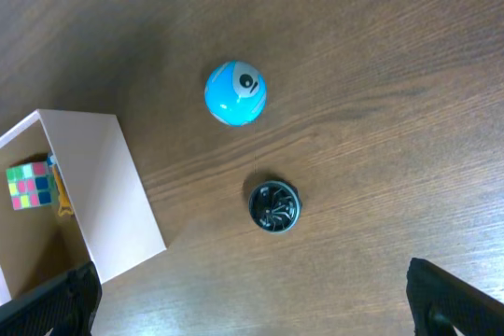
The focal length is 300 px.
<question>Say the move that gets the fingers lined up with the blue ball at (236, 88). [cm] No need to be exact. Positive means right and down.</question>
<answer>-1, -2</answer>
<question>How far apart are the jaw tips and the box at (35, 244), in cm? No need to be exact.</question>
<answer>45</answer>
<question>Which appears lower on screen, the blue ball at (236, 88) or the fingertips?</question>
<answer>the fingertips</answer>
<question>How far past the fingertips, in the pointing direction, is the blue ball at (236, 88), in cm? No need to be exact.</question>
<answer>20</answer>
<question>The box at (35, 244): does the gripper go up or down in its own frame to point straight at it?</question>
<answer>down</answer>
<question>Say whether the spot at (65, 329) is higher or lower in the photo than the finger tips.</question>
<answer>lower</answer>
